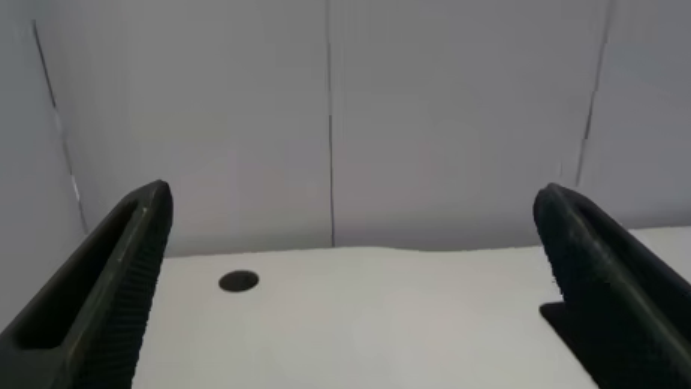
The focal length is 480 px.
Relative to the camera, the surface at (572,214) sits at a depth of 10.6 cm.
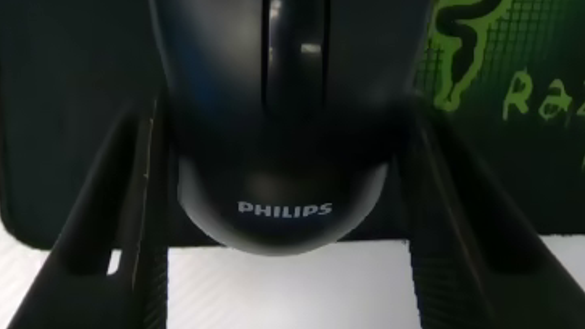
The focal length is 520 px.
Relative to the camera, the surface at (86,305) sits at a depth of 7.3 cm.
